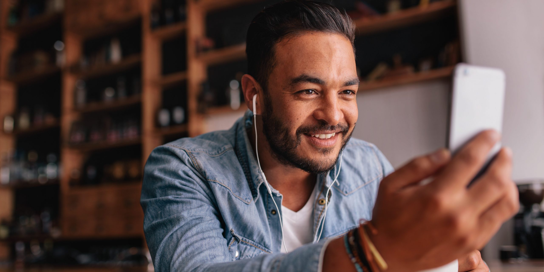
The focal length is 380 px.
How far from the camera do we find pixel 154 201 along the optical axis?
106cm

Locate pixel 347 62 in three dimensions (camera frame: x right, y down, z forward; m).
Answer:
(0.23, -0.22, 1.13)

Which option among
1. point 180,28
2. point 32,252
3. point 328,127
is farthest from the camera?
point 32,252

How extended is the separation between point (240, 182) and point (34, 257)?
420 cm

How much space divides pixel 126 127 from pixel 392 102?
2.70m

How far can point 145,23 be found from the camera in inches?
154

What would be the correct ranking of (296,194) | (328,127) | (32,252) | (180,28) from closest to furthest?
(328,127)
(296,194)
(180,28)
(32,252)

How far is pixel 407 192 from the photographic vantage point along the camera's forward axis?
52 cm

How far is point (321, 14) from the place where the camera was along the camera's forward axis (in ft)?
4.01

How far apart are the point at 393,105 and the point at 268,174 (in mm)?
1998

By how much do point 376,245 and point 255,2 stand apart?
3.52m

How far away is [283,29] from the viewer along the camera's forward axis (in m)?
1.22

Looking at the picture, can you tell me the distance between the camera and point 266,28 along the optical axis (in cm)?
128

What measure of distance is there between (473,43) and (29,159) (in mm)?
5042

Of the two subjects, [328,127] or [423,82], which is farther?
[423,82]

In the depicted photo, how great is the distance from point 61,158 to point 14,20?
2.07 m

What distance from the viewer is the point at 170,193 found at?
1.06 metres

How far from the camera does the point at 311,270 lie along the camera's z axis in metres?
0.62

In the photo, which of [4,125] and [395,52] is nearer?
[395,52]

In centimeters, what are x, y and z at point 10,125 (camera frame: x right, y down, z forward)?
(-332, -13, 477)

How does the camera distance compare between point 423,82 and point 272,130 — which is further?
point 423,82

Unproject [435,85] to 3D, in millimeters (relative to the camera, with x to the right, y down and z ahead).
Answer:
(1267, -394, 2916)

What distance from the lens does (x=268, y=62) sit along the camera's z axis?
4.07 feet
